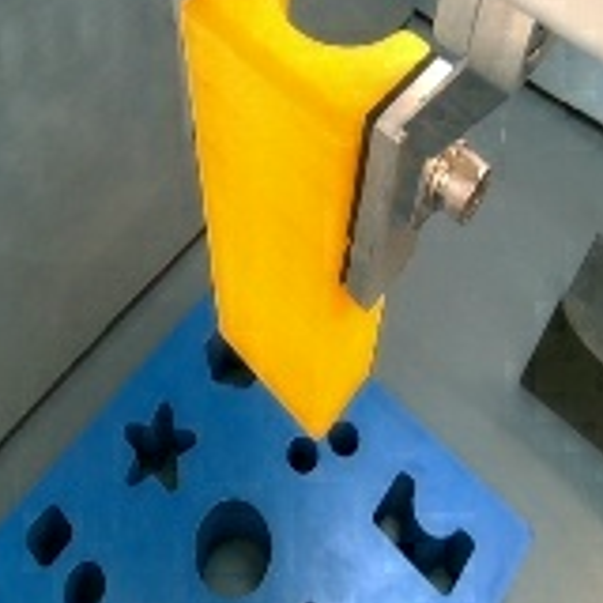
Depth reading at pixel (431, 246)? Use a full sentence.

The depth of pixel (431, 246) is 51.3 centimeters.

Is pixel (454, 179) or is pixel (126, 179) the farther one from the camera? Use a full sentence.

As for pixel (454, 179) and pixel (126, 179), the farther away is pixel (126, 179).

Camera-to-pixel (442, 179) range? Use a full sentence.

The camera is separated from pixel (442, 179) by 12.4 centimeters.

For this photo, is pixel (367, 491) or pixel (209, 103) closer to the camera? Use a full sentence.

Looking at pixel (367, 491) and pixel (209, 103), the camera sits closer to pixel (209, 103).

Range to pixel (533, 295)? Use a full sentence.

In camera coordinates, pixel (533, 295) has a depth of 49.5 centimeters.

